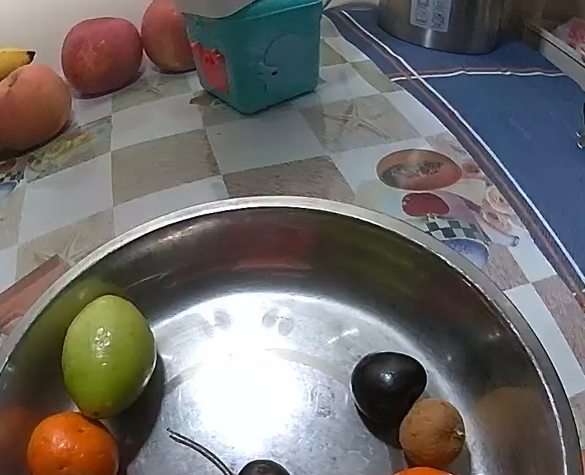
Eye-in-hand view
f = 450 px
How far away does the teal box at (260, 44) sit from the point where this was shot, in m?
Around 0.275 metres.
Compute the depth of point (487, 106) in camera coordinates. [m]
Roughly 0.327 metres.
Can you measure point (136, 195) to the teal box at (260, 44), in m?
My estimate is 0.125 metres.
